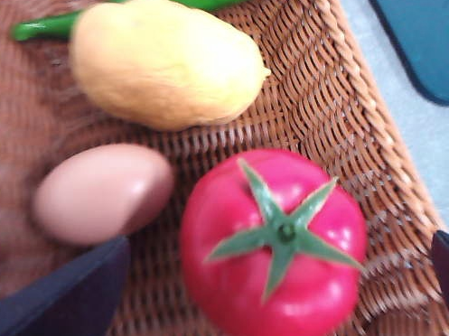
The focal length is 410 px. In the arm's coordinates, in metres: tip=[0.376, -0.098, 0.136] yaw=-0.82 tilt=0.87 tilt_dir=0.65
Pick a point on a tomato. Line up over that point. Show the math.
Tomato: pixel (273, 247)
Where the gripper would land: (276, 265)
Gap right in the picture ~ -0.002 m
Gap up in the picture ~ 0.007 m
Picture right, in the arm's axes = (cos(yaw), sin(yaw)) = (cos(-0.82), sin(-0.82)) = (0.682, -0.731)
Picture up, in the arm's axes = (-sin(yaw), cos(yaw)) = (0.731, 0.682)
Move = gap right * picture right + gap up * picture up = -0.002 * (0.682, -0.731) + 0.007 * (0.731, 0.682) = (0.004, 0.006) m
Target = tip + move = (0.376, -0.098) + (0.004, 0.006) = (0.380, -0.092) m
Length of the move = sqrt(0.004**2 + 0.006**2) = 0.007 m
Lined up already (within 0.02 m)? 0.007 < 0.02, so yes
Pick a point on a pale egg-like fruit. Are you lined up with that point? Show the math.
Pale egg-like fruit: pixel (101, 191)
Where the gripper would land: (276, 265)
Gap right in the picture ~ -0.075 m
Gap up in the picture ~ 0.037 m
Picture right, in the arm's axes = (cos(yaw), sin(yaw)) = (cos(-0.82), sin(-0.82)) = (0.682, -0.731)
Picture up, in the arm's axes = (-sin(yaw), cos(yaw)) = (0.731, 0.682)
Move = gap right * picture right + gap up * picture up = -0.075 * (0.682, -0.731) + 0.037 * (0.731, 0.682) = (-0.024, 0.080) m
Target = tip + move = (0.376, -0.098) + (-0.024, 0.080) = (0.352, -0.018) m
Length of the move = sqrt((-0.024)**2 + 0.080**2) = 0.084 m
Lined up (within 0.02 m)? 0.084 >= 0.02, so no
